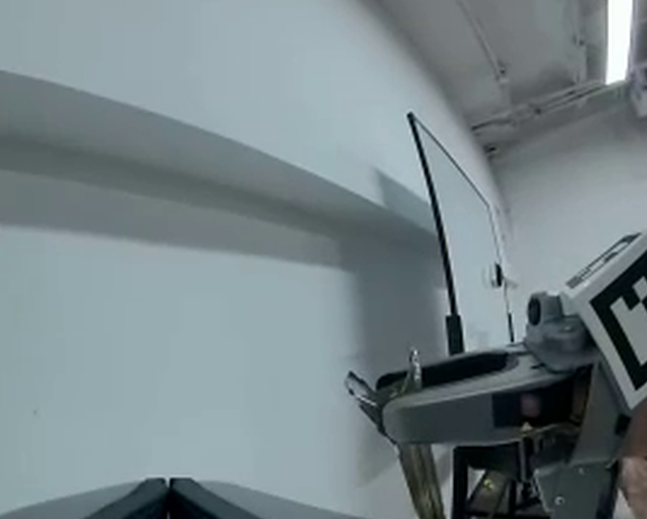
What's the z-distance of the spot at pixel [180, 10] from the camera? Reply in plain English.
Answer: Somewhere near 636 mm.
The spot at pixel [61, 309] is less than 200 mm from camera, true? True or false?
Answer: False
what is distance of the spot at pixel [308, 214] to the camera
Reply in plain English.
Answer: 1107 mm from the camera.
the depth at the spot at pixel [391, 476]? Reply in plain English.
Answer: 1255 mm.
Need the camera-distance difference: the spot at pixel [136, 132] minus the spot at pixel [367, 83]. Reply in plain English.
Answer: -901 mm.
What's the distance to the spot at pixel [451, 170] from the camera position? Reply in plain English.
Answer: It's roughly 1436 mm from the lens.
